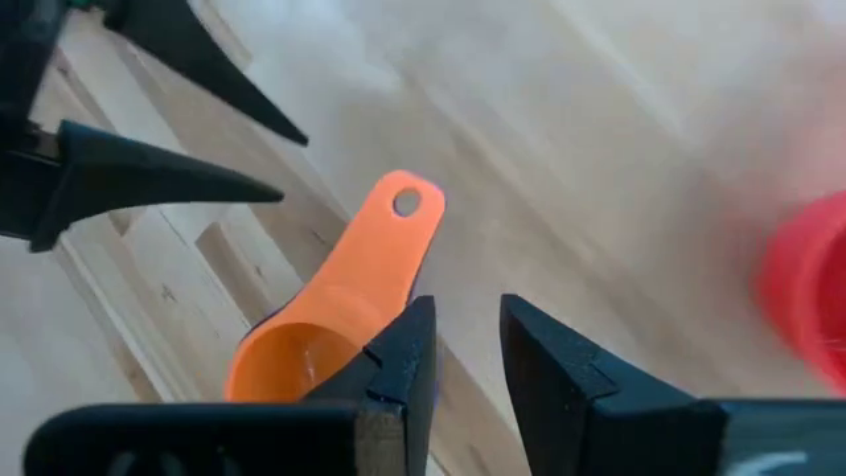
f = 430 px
Seen from the camera, which direction should I sweep my arm to get from the orange handle @ x=331, y=323 over to the red cup @ x=800, y=283: right or left?
Answer:
Right
Which of the gripper's sides, left or right, faces away from the orange handle @ x=331, y=323 from the wrist camera's view?
Answer:
Right
